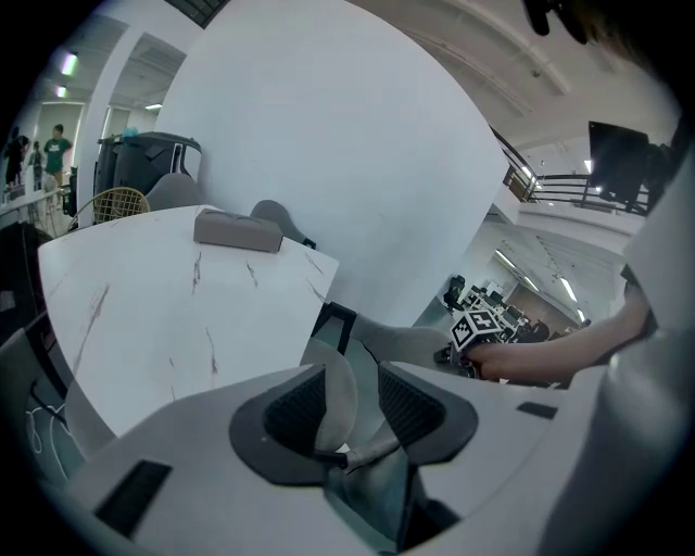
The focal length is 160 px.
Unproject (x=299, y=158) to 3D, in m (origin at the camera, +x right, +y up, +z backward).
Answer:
(-0.404, 0.970, -1.070)

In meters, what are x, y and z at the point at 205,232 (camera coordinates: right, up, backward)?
(-0.385, 0.132, -0.343)

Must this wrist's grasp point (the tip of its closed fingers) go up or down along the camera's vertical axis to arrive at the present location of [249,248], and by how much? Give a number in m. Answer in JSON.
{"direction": "up", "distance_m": 0.155}

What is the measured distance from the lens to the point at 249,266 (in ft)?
1.228

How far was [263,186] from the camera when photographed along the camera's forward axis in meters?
1.159

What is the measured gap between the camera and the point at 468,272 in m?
4.100

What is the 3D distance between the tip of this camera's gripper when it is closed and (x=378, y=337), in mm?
543

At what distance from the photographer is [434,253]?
1.303m

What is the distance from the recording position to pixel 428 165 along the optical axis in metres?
1.035

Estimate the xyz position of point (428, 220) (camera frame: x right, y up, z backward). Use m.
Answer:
(0.617, 0.494, -1.205)

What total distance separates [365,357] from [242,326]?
1.237 m

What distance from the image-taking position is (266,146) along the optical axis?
1022 millimetres

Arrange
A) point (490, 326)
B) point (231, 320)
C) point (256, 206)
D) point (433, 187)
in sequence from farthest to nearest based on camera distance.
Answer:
point (433, 187)
point (256, 206)
point (490, 326)
point (231, 320)

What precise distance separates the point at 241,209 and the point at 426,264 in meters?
1.700

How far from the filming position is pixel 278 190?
1175 millimetres

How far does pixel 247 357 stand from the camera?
0.639 ft

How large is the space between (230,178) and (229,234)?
1.309 m

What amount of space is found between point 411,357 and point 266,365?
0.447m

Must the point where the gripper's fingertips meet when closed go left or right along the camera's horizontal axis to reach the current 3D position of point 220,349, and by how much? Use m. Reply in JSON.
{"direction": "left", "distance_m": 0.188}

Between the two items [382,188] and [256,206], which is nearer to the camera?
[256,206]

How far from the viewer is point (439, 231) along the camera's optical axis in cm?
123.1

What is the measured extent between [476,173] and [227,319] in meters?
1.732

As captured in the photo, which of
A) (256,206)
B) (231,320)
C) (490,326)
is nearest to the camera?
(231,320)

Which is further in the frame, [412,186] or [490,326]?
[412,186]

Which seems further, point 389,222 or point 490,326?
point 389,222

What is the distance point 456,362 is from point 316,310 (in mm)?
332

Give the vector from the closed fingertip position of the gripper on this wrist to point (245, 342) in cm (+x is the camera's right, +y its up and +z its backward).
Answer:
(-16.5, -3.6, -10.4)
